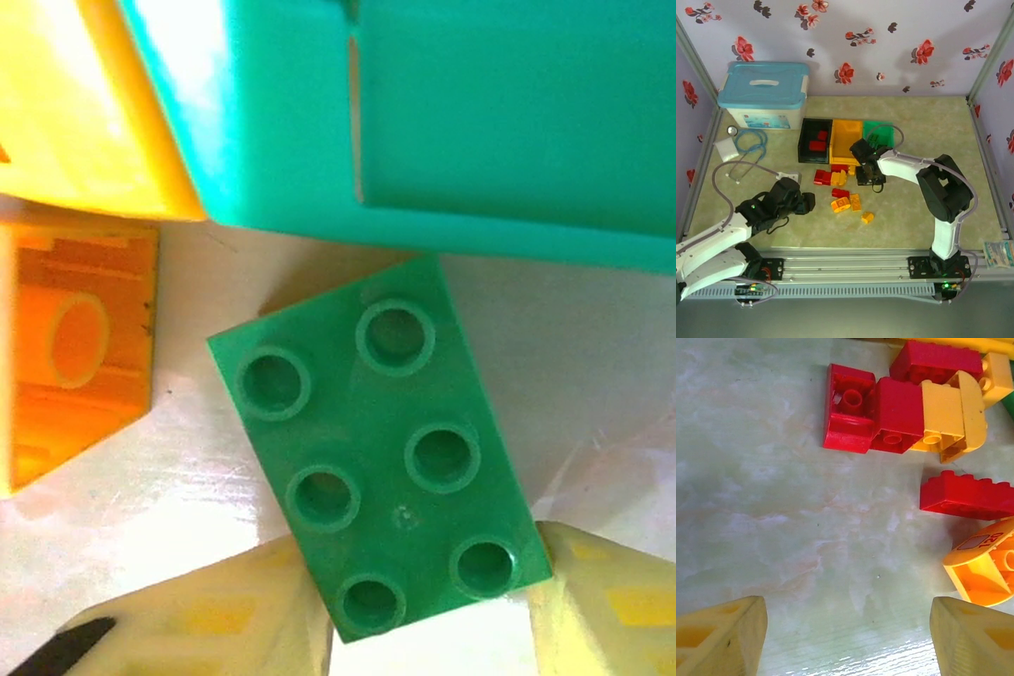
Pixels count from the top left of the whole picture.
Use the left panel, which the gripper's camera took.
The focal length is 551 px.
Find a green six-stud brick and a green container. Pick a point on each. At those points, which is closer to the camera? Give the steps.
Green six-stud brick: pixel (382, 465), depth ≈ 7.3 cm
Green container: pixel (600, 127), depth ≈ 4.3 cm
Depths: 4.3 < 7.3
Answer: green container
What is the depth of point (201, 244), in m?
0.088
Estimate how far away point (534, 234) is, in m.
0.051
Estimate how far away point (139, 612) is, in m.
0.065
